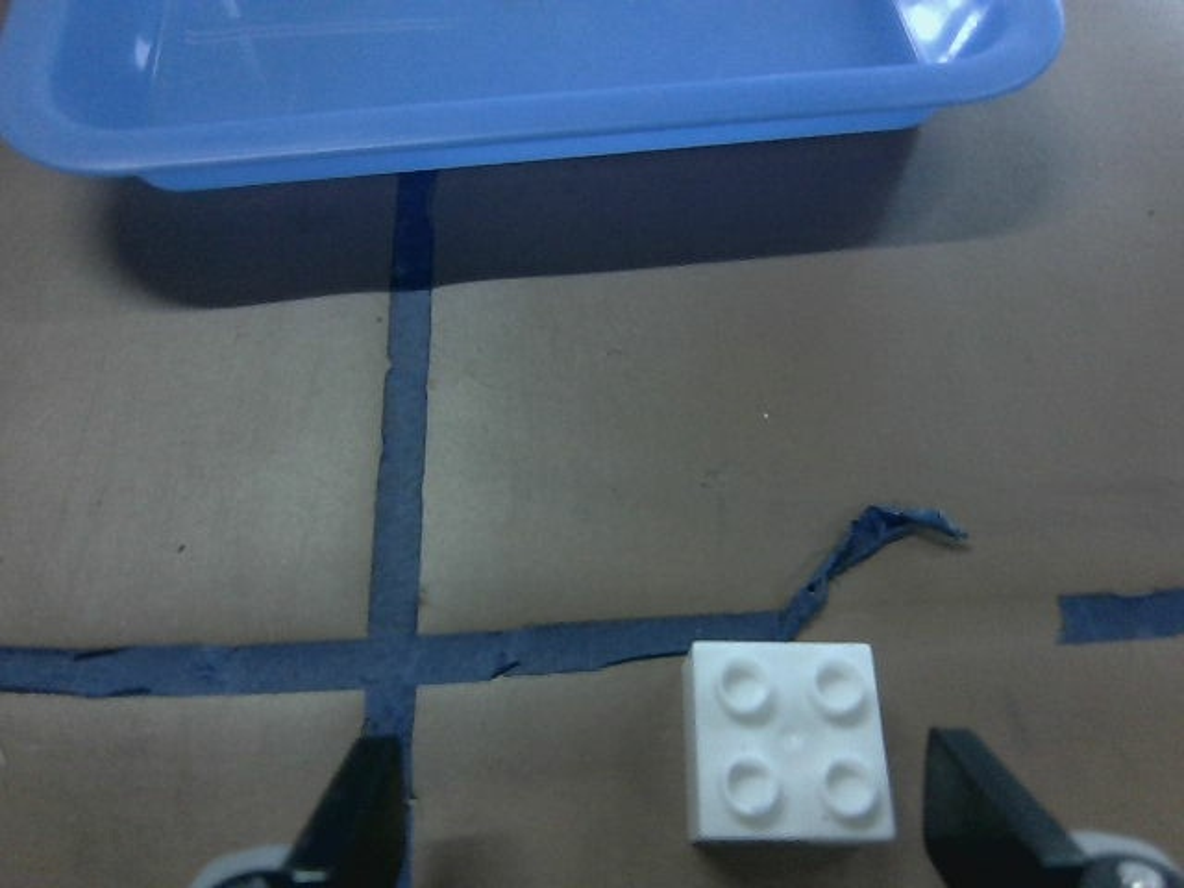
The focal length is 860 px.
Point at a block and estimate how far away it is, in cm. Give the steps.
Location: (787, 766)
Edges: (687, 742), (883, 742)
Size in the image = 883 − 687 = 196 px
Actual size ≈ 3.3 cm
Distance = focal length × actual size / size in the image = 860 × 3.3 / 196 = 14.5 cm
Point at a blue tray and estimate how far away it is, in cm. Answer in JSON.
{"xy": [182, 93], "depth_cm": 24.7}
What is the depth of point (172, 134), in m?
0.19
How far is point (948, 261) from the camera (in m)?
0.22
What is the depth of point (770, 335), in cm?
20.8
